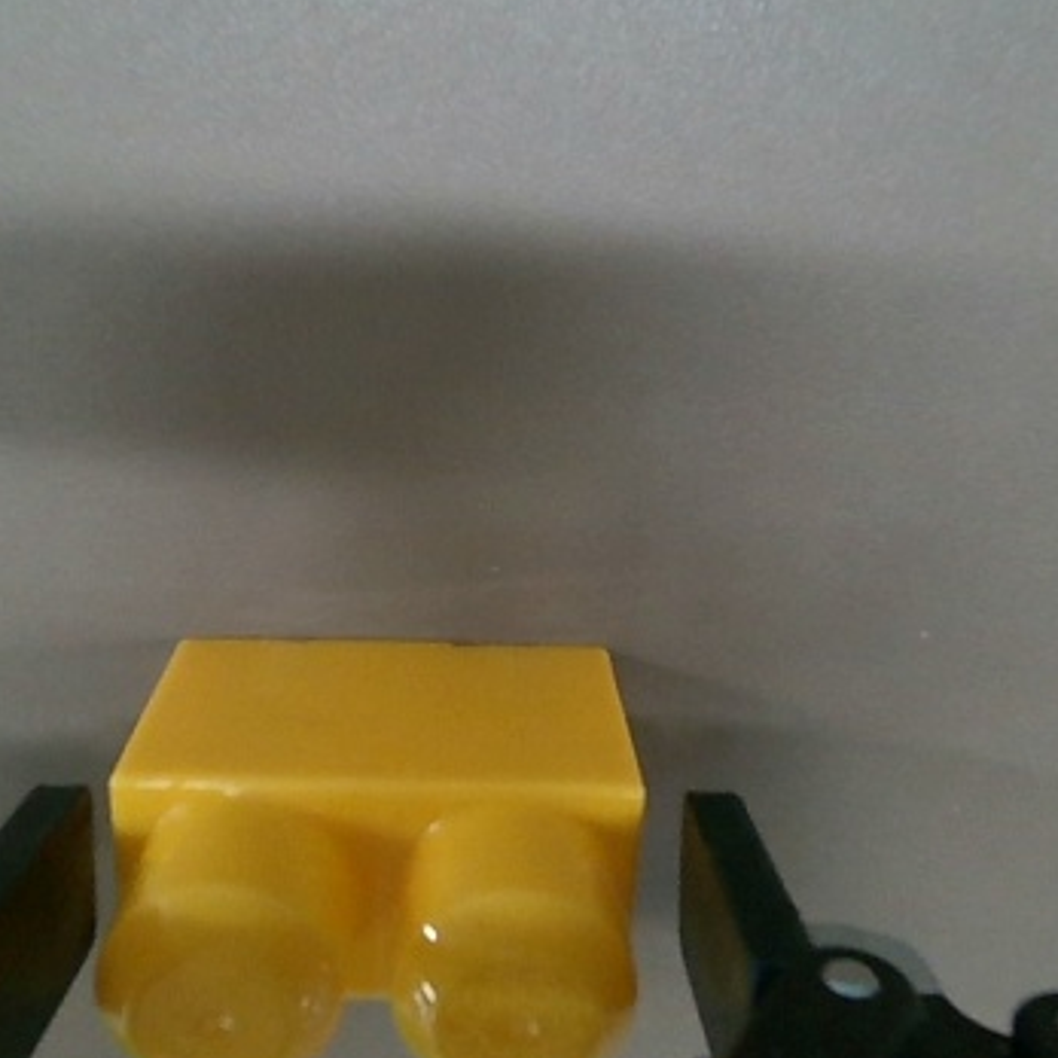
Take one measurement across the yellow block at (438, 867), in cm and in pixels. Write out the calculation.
Physical span ≈ 5.9 cm
Opposite edges: (120, 867), (632, 867)
Span in pixels = 632 - 120 = 512 px
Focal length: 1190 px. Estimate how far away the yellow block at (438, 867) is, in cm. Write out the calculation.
Depth = focal length × physical span / span in pixels = 1190 × 5.9 / 512 = 13.7 cm
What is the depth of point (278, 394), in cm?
16.2
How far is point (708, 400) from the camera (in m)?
0.16
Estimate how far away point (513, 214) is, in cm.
15.7
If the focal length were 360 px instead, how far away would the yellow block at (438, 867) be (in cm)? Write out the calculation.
Depth = focal length × physical span / span in pixels = 360 × 5.9 / 512 = 4.1 cm
